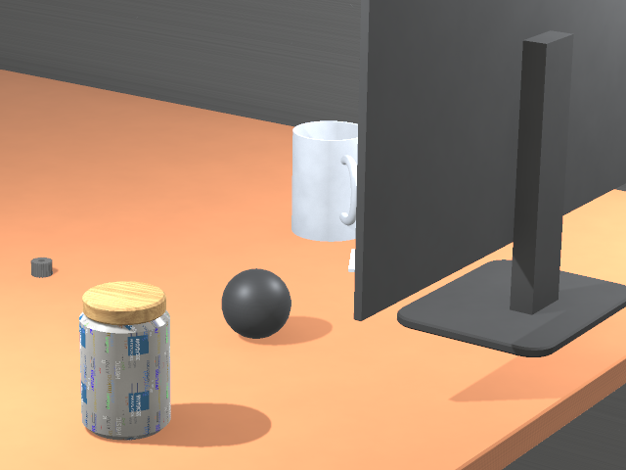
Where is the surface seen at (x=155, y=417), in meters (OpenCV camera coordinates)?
(-0.132, 0.153, 1.623)

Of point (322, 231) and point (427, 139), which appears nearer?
point (427, 139)

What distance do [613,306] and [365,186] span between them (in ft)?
1.30

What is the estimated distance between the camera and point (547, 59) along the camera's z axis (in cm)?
181.8

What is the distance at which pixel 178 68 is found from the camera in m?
2.68

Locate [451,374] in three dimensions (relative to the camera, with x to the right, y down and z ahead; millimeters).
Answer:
(127, 127, 1773)

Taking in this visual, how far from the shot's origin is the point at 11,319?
1890mm

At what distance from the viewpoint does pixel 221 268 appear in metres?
2.04

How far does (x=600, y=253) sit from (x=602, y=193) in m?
0.09

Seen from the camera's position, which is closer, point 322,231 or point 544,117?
point 544,117

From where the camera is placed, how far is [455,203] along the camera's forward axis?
1.78 metres

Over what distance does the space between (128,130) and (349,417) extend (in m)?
0.97

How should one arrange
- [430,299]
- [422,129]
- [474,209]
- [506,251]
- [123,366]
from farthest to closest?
[506,251], [430,299], [474,209], [422,129], [123,366]

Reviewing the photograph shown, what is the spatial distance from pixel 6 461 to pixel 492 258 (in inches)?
27.19

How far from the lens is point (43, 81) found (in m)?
2.81

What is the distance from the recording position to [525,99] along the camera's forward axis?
1839mm

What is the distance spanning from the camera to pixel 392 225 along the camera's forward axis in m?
1.69
